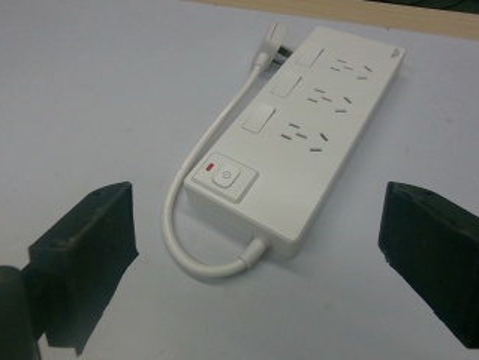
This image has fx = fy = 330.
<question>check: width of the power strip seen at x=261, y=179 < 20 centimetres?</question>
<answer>Yes</answer>
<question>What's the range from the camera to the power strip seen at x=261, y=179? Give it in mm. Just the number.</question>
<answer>217</answer>
